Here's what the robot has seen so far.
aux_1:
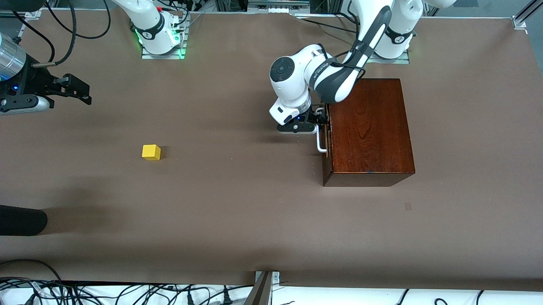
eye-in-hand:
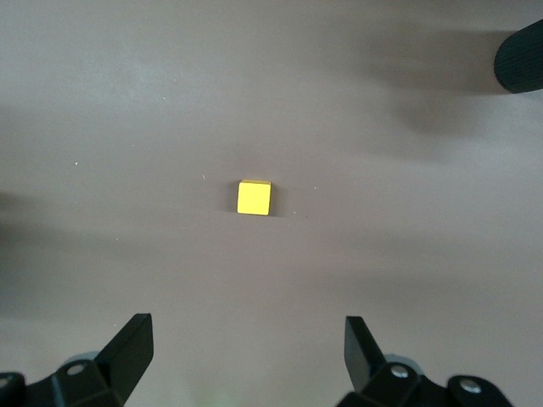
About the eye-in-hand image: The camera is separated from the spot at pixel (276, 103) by 54.1 cm.
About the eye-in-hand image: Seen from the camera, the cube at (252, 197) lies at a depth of 52.1 cm.
